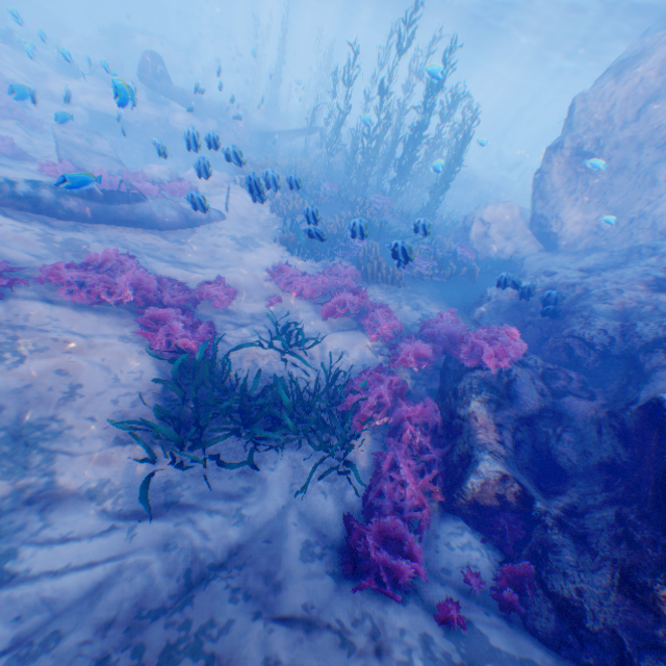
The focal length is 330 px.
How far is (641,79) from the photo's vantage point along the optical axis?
1191 centimetres

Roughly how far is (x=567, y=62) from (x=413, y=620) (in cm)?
4471

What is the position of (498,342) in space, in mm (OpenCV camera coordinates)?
(3483, 207, 6988)

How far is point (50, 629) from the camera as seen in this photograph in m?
3.43

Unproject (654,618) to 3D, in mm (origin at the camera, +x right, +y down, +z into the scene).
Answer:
(3267, 2907, 3389)

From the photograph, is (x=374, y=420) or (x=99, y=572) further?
(x=374, y=420)

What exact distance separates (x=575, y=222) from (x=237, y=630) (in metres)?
15.9

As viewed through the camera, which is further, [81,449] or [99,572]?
[81,449]

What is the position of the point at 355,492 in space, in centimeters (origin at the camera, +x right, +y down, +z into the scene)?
(38, 271, 564)

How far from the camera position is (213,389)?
6320 millimetres

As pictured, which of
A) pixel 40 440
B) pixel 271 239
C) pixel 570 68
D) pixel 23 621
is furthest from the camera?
pixel 570 68

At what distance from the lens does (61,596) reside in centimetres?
367

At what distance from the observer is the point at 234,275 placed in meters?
10.1

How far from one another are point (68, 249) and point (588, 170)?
17440 mm

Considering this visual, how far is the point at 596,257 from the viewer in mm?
10789

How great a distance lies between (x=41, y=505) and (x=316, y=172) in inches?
775

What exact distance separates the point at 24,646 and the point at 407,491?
491 centimetres

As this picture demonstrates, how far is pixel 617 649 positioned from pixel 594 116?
51.5 feet

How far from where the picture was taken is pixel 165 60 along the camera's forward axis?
3142 cm

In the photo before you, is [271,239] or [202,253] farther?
[271,239]

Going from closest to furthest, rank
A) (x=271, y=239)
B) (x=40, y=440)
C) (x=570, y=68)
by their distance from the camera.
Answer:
(x=40, y=440), (x=271, y=239), (x=570, y=68)

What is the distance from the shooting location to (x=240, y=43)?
1922 inches

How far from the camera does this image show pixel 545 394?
656cm
